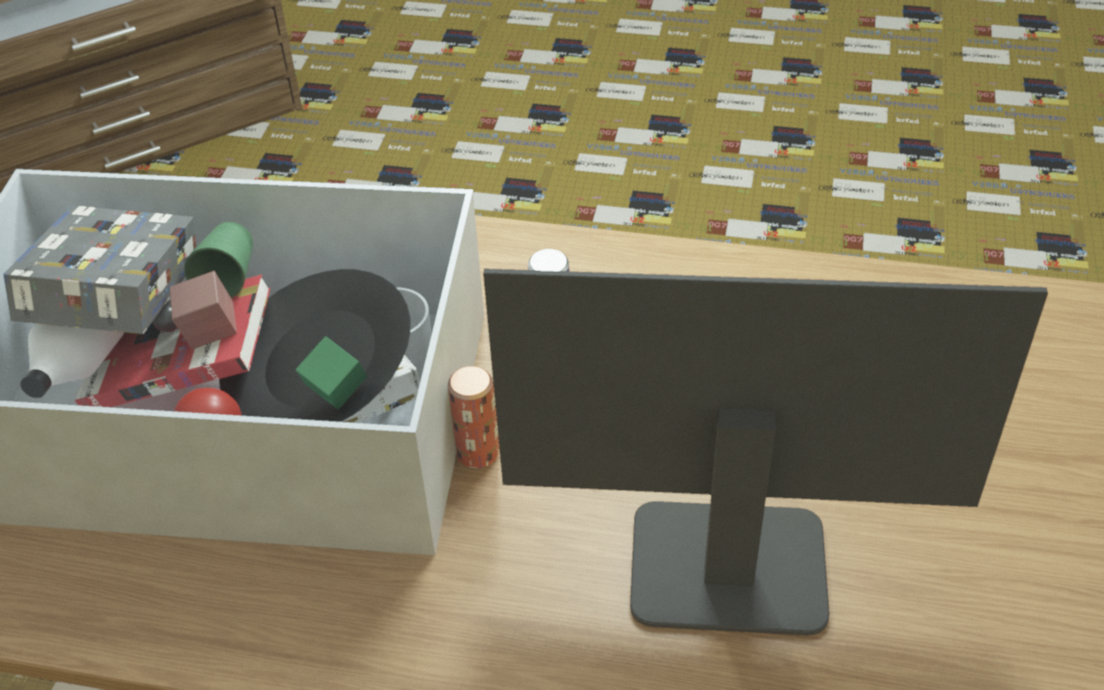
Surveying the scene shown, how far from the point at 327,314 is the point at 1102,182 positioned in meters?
2.01

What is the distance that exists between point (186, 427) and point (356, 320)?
281mm

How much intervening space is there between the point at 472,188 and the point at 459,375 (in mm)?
1491

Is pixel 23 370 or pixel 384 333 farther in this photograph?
pixel 23 370

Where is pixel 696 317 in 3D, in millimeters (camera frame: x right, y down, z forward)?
(134, -25, 1217)

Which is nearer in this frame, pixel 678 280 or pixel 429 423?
pixel 678 280

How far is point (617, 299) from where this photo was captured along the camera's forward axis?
1208mm

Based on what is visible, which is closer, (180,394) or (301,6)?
(180,394)

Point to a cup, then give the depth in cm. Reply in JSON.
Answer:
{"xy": [224, 266], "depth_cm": 168.6}

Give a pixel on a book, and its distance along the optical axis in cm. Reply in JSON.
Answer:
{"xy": [174, 357], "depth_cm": 159.0}

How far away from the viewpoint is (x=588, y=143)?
3083 mm

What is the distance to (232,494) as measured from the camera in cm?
148.5

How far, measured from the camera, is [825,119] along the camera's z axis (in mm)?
3120

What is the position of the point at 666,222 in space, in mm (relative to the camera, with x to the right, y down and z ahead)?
(250, -267, 2875)

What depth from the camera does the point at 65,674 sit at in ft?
4.73

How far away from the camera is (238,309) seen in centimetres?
161.9

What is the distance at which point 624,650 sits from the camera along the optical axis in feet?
4.70

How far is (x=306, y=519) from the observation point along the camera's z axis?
1505mm

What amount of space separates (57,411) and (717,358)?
0.71m
